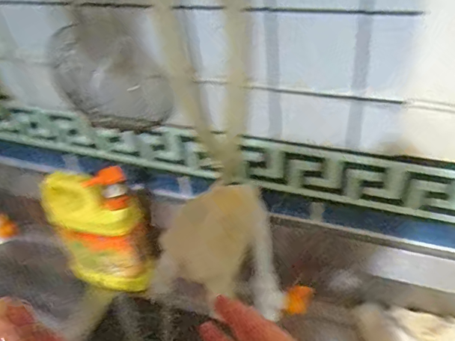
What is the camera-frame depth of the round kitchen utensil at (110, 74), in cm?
60.7
